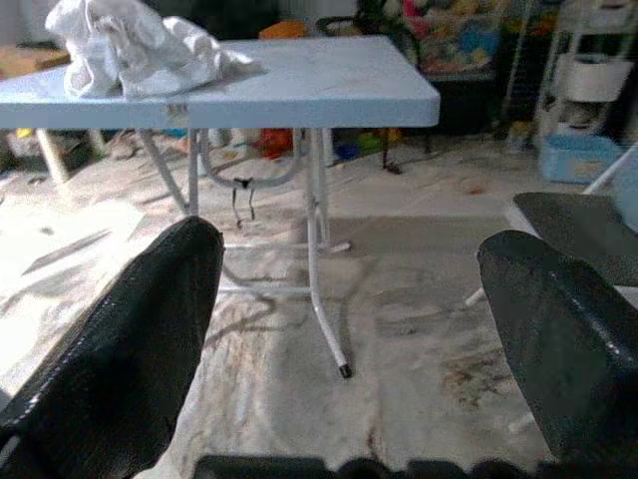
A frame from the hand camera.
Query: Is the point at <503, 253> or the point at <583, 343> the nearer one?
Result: Depth-wise, of the point at <503, 253> and the point at <583, 343>, the nearer is the point at <583, 343>.
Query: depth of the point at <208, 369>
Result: The camera sees the point at <208, 369> at a depth of 41.9 inches.
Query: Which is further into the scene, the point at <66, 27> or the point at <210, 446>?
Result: For the point at <66, 27> versus the point at <210, 446>, the deeper object is the point at <210, 446>.
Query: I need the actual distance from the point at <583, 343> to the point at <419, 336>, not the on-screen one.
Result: A straight line from the point at <583, 343> to the point at <419, 336> would be 43.9 inches long.
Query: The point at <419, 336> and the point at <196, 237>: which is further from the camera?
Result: Comparing the point at <196, 237> and the point at <419, 336>, the more distant object is the point at <419, 336>.
